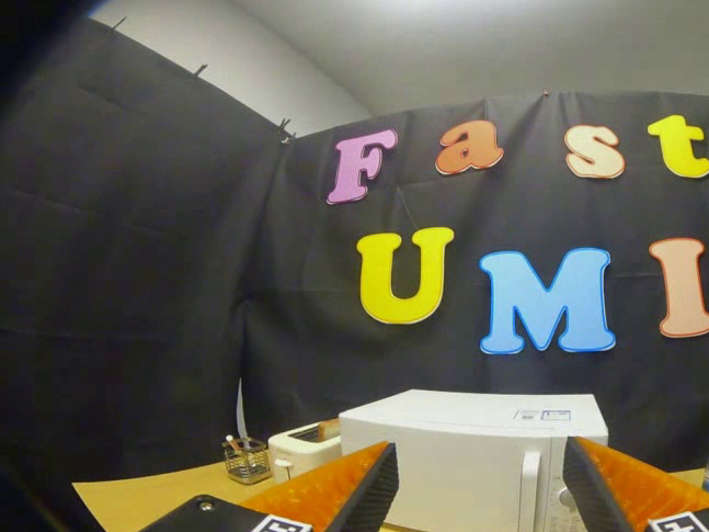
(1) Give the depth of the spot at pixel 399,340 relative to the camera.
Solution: approximately 38.6 in
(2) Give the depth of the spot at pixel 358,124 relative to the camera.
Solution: approximately 54.6 in
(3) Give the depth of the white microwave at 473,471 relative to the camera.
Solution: approximately 14.9 in
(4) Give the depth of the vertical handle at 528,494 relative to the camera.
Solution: approximately 12.3 in
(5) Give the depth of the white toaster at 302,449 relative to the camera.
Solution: approximately 21.5 in
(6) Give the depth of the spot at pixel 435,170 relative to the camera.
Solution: approximately 44.1 in
